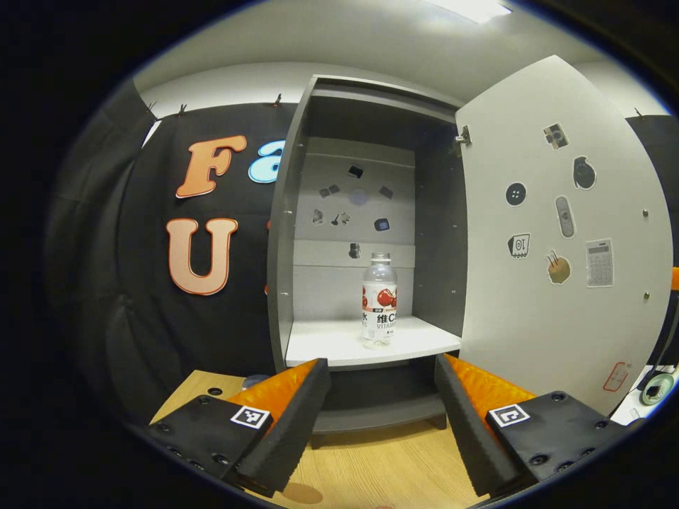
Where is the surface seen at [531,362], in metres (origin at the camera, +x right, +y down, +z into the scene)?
(0.262, 0.180, 0.194)

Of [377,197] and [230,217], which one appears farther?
[230,217]

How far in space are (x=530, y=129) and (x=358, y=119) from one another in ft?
1.425

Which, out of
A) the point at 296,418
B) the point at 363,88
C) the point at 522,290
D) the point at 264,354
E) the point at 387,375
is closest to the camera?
the point at 296,418

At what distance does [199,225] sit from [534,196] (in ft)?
3.190

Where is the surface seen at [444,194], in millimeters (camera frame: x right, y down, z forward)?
(258, -175, 498)

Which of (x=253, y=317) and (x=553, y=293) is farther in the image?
(x=253, y=317)

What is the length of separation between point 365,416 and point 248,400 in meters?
0.444

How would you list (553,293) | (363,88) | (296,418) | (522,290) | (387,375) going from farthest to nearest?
(387,375), (363,88), (522,290), (553,293), (296,418)

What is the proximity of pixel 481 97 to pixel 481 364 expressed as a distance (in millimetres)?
630

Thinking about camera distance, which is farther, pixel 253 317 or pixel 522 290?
pixel 253 317

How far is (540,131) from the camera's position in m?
0.181

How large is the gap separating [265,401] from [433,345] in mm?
373

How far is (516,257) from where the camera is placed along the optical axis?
0.260m

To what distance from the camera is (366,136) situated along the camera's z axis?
630 mm

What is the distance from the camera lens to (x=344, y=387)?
515 millimetres

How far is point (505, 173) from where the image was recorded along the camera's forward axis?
277mm

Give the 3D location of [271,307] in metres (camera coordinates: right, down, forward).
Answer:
(-0.103, 0.087, 0.314)

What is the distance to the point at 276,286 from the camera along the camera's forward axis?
0.318 metres

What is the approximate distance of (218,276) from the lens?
73.6 centimetres

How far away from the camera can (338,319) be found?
2.039ft

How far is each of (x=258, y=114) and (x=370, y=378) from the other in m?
1.289

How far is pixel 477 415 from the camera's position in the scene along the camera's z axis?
0.059 meters
